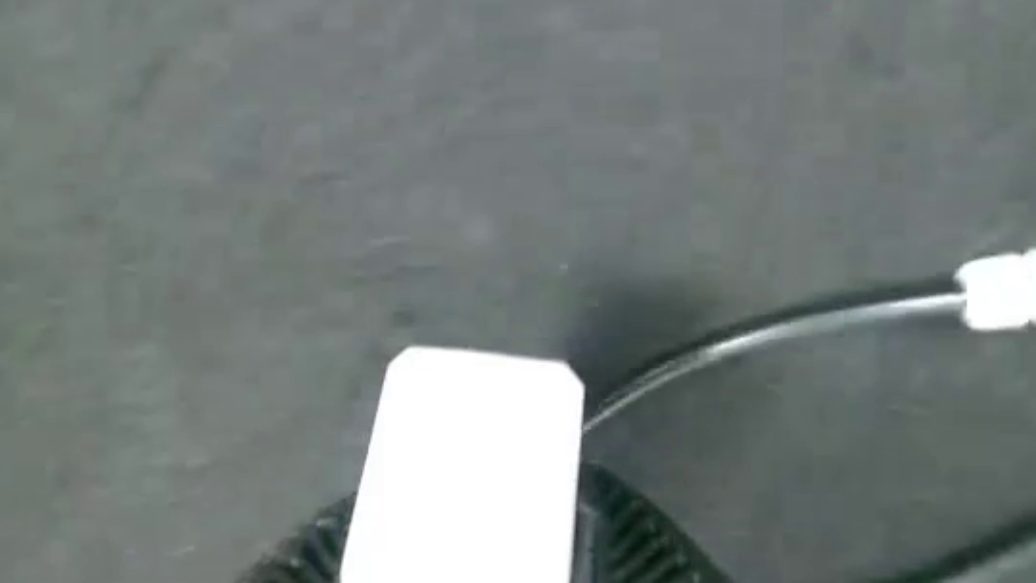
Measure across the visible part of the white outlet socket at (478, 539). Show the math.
True span ≈ 2.8 cm
Endpoints: (352, 523), (573, 551)
Span in the image = sqrt((573 - 352)^2 + (551 - 523)^2) = 223 px
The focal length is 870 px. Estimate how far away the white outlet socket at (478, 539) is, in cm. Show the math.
Distance from the camera = focal length * true span / span in the image = 870 * 2.8 / 223 = 10.9 cm
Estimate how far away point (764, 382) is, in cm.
13.0
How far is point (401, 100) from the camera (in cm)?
11.4
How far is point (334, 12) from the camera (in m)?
0.11
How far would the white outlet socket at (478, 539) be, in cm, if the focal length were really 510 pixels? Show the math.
Distance from the camera = focal length * true span / span in the image = 510 * 2.8 / 223 = 6.4 cm
